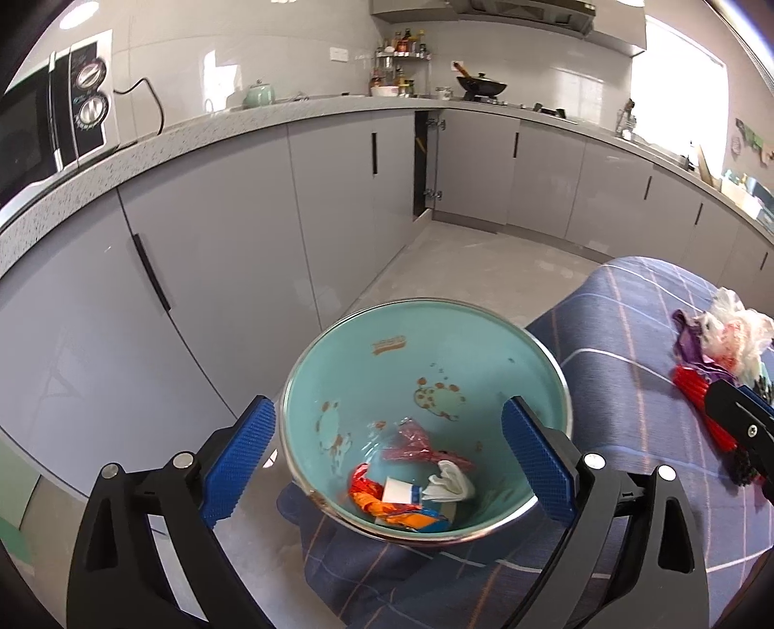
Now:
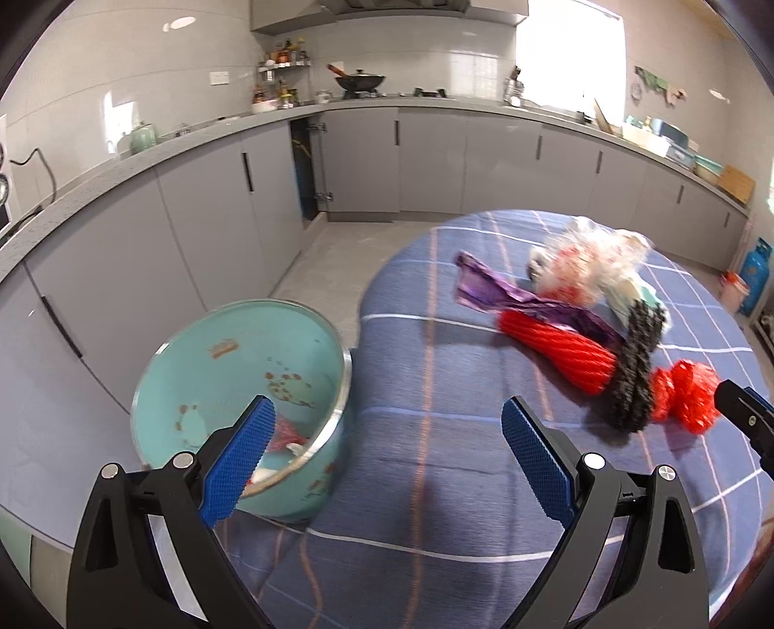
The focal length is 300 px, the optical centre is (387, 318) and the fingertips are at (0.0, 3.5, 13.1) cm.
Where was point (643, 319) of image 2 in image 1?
[762, 393]
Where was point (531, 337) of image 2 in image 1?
[700, 395]
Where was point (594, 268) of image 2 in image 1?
[747, 344]
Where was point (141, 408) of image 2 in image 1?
[293, 399]
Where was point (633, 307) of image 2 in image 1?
[757, 381]
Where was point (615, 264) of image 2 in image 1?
[756, 343]
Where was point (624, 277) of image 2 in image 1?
[756, 354]
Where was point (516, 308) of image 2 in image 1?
[701, 368]
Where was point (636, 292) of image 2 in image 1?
[758, 367]
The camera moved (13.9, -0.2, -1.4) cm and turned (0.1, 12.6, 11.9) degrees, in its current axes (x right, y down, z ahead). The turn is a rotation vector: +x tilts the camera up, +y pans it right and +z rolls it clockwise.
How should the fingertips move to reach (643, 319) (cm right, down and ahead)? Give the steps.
In image 1: (762, 393)
Lens distortion: too large to triangulate
Depth by eye ≈ 18.8 cm
Right of the camera ≈ 22.1 cm
Down from the camera ≈ 0.1 cm
From the fingertips = (right, down, depth) − fingertips = (22.1, 0.1, 18.8) − (0.0, 3.5, 13.1) = (22.1, -3.4, 5.7) cm
Between the fingers? no
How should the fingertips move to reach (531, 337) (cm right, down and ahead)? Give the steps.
In image 1: (700, 395)
Lens distortion: too large to triangulate
Depth by eye ≈ 22.4 cm
Right of the camera ≈ 11.8 cm
Down from the camera ≈ 1.6 cm
From the fingertips = (right, down, depth) − fingertips = (11.8, 1.6, 22.4) − (0.0, 3.5, 13.1) = (11.8, -1.9, 9.3) cm
Between the fingers? no
